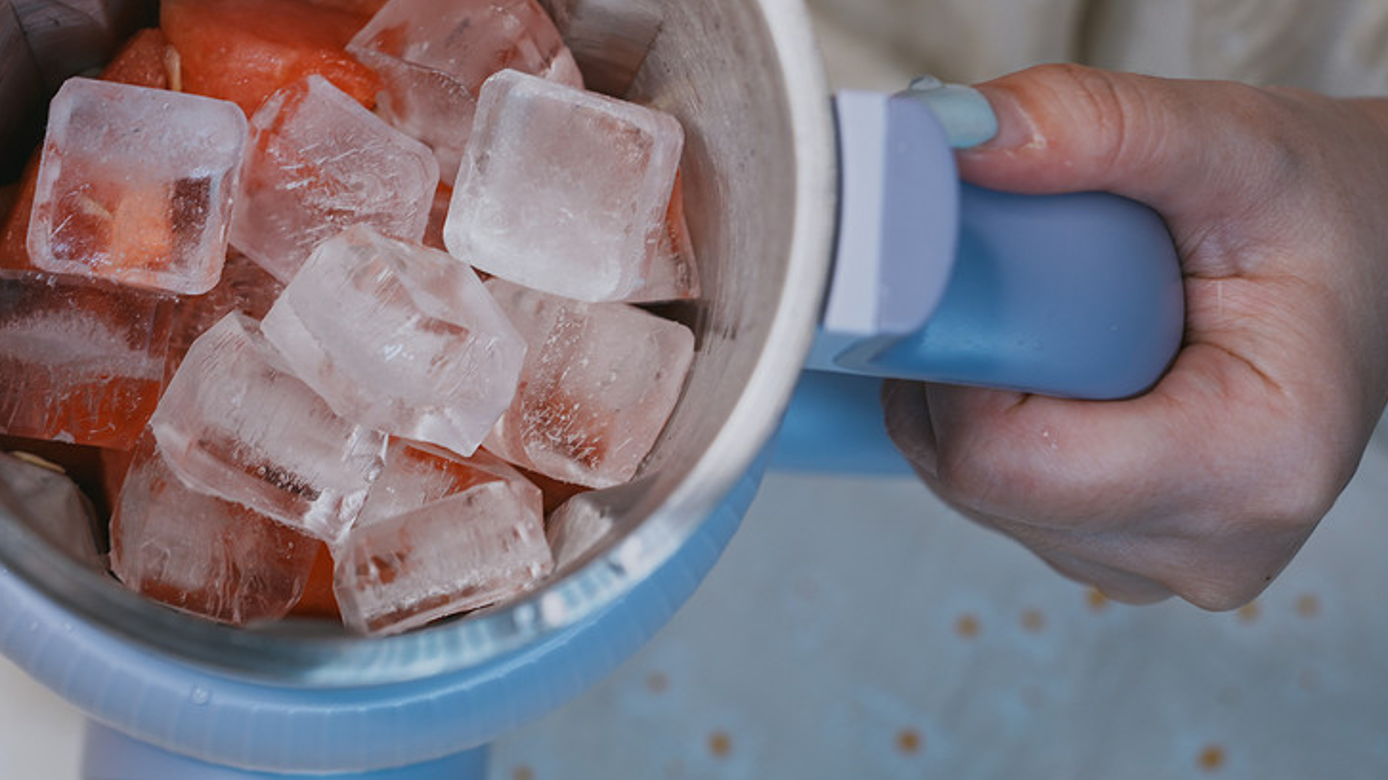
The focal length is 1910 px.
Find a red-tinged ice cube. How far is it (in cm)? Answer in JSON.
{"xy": [455, 52], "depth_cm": 28.8}
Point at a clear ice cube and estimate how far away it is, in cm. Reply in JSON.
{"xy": [398, 339], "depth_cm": 26.1}
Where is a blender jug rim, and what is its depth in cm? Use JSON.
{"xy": [121, 601], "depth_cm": 22.1}
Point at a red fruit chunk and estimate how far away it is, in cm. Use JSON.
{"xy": [276, 27], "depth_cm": 28.7}
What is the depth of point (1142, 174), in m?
0.280
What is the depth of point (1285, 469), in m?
0.291
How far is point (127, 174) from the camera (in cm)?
26.5
